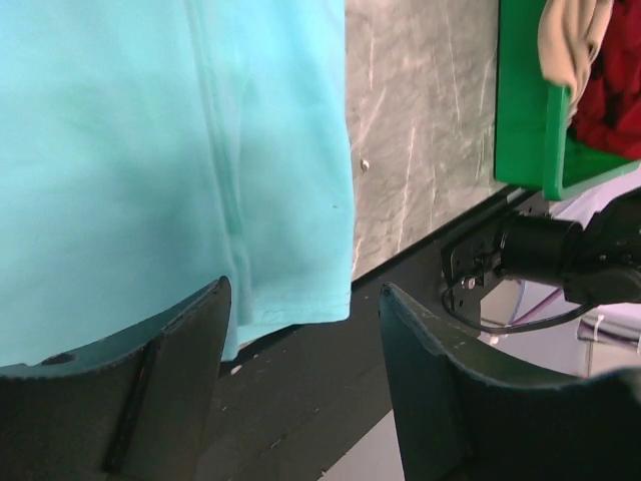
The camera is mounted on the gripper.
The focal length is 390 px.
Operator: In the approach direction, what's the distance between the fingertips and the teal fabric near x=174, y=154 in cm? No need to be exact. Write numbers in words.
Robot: six centimetres
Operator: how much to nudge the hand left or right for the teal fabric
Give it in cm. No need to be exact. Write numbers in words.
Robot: left: six centimetres
